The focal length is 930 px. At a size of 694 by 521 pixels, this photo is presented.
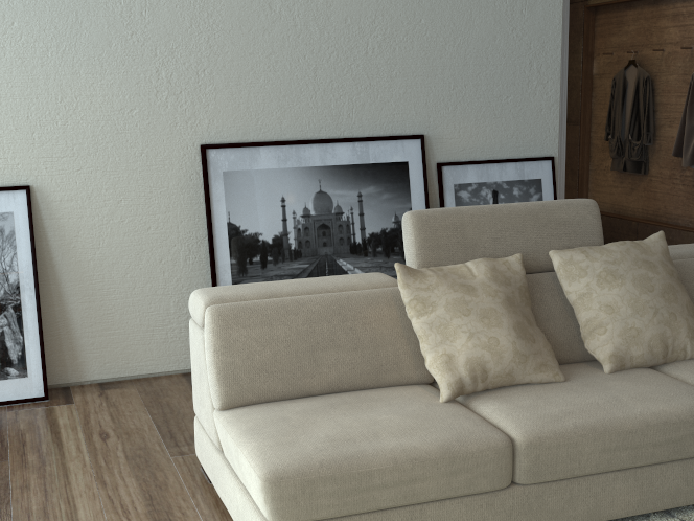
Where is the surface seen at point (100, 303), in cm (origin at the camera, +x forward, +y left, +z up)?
(442, 119, -21)

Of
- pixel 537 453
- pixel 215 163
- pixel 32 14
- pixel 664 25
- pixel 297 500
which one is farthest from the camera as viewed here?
pixel 664 25

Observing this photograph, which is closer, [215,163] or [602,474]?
[602,474]

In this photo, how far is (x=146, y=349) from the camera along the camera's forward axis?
14.9 feet

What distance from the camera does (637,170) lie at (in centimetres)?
743

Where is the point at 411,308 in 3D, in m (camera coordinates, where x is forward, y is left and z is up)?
(3.11, -0.21, -0.16)

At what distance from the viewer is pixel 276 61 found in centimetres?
454

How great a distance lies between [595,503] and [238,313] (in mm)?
1261

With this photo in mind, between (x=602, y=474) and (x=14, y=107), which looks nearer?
(x=602, y=474)

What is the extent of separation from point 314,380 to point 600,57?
569cm

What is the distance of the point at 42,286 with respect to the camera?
4.31m

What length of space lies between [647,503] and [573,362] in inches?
24.0

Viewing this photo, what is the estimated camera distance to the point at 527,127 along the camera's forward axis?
5102 millimetres

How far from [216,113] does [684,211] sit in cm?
408

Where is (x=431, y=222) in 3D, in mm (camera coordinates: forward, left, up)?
(3339, -298, 135)

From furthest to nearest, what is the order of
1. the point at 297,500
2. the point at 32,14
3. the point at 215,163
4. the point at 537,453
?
the point at 215,163, the point at 32,14, the point at 537,453, the point at 297,500

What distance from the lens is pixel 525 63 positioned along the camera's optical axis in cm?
503

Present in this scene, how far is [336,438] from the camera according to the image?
105 inches

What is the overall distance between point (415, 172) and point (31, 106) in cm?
194

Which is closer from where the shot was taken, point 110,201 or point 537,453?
point 537,453

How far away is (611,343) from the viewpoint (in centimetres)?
328

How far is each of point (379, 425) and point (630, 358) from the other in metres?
1.04

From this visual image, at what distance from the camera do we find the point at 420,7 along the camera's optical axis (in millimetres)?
4767
